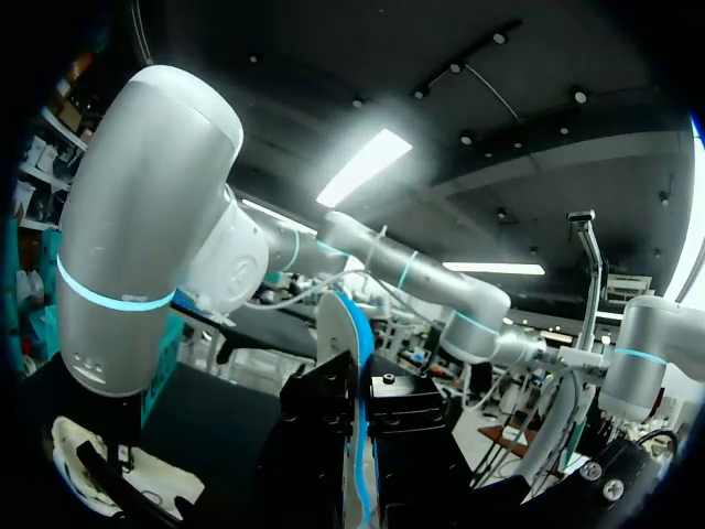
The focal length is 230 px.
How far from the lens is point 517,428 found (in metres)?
0.916

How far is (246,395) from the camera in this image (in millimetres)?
623

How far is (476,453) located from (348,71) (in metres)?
4.106

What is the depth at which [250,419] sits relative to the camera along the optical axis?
0.509m

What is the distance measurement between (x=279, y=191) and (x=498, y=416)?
19.473ft

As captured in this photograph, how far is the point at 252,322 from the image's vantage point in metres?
1.584

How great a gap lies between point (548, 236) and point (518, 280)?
1.847m

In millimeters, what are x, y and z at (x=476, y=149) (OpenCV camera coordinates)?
(1236, -1286, 1990)

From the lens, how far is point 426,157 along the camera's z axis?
242.2 cm

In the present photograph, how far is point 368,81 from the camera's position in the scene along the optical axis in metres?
1.672

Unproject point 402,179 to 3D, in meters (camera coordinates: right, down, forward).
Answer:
(0.592, -1.259, 2.977)

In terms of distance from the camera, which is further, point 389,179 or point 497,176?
point 389,179

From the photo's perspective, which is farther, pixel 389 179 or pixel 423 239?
pixel 423 239

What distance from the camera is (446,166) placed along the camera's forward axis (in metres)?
2.415

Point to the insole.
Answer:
(355, 441)

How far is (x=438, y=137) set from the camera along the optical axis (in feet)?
6.774

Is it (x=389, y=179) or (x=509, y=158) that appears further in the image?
(x=389, y=179)

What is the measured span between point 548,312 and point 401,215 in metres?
4.321
